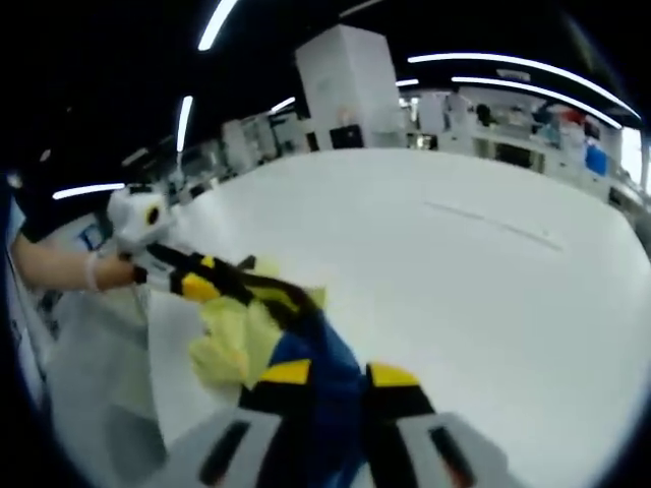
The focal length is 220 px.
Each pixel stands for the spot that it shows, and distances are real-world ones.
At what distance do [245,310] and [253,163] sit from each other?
6248 mm

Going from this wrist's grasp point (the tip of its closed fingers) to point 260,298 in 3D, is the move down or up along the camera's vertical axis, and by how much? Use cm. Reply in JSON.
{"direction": "up", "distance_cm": 2.2}

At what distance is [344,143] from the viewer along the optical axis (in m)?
2.39

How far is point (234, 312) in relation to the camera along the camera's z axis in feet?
0.61

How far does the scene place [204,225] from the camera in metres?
0.62

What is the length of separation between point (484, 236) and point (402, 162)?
0.58 metres

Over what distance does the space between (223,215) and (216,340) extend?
61.0 cm

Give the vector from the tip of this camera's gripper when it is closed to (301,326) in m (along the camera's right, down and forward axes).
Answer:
(-0.032, -0.015, 0.000)

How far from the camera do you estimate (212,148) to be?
441.7 centimetres

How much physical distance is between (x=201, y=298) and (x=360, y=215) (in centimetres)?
31.5

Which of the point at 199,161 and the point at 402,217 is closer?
the point at 402,217

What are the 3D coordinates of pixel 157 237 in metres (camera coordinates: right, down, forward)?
(-0.235, -0.033, 0.208)

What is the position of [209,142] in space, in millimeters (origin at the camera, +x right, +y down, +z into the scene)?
(-3340, -3168, 4282)

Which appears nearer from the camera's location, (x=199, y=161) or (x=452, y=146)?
(x=452, y=146)

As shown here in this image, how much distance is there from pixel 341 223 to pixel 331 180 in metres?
0.33

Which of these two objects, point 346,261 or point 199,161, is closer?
point 346,261

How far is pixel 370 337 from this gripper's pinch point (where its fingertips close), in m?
0.07

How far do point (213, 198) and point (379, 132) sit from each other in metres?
2.36

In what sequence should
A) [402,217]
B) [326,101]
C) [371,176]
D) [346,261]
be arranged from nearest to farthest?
[346,261]
[402,217]
[371,176]
[326,101]

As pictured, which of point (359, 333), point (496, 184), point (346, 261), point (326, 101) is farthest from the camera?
point (326, 101)

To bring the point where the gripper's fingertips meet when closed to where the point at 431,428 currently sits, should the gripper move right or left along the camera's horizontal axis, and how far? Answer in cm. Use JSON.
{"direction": "right", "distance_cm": 2.1}

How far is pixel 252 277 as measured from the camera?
18.0 centimetres

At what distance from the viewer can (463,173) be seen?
0.54 m

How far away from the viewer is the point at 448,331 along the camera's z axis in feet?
0.58

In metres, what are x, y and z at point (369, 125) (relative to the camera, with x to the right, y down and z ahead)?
(0.444, -1.752, 2.307)

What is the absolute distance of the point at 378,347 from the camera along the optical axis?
183mm

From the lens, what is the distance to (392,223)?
0.36 metres
